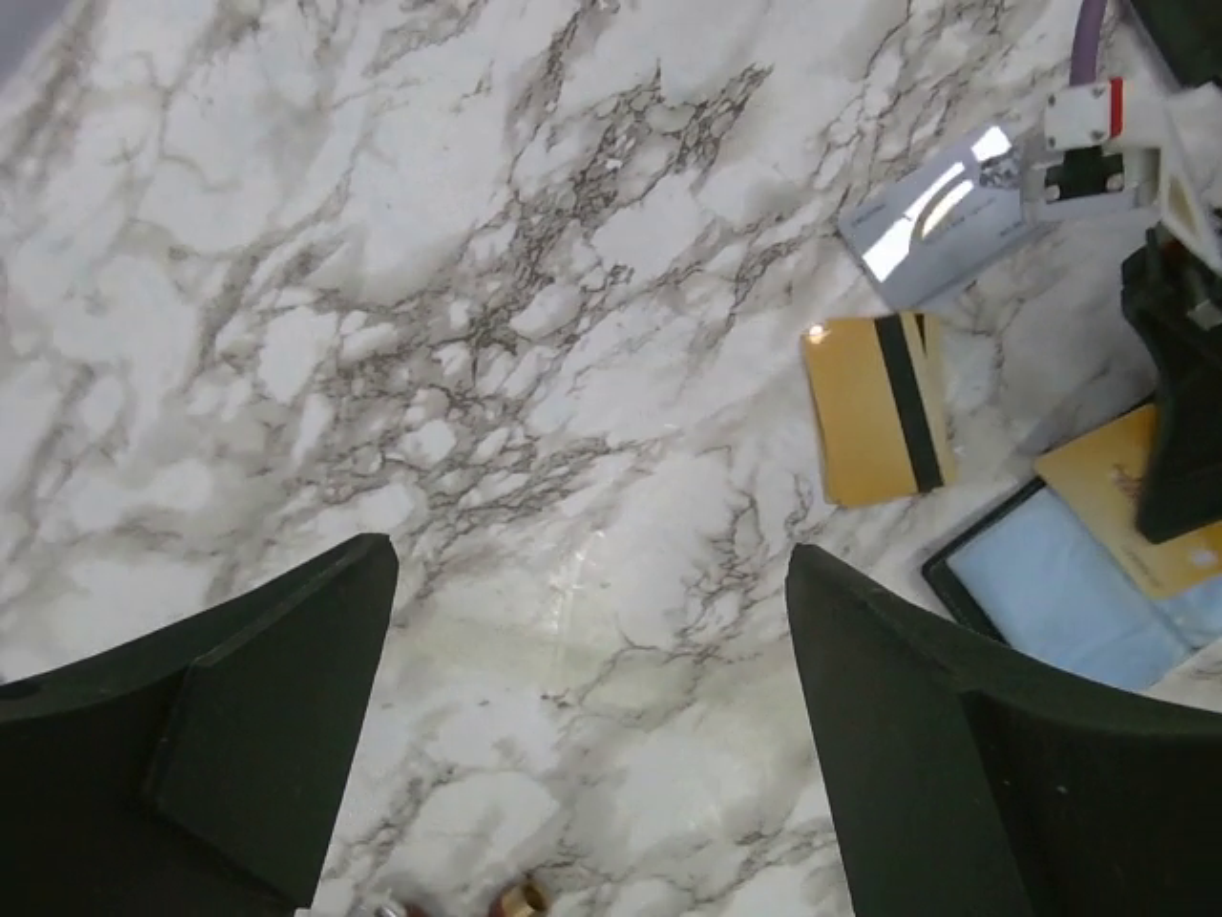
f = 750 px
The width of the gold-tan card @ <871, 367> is 58mm.
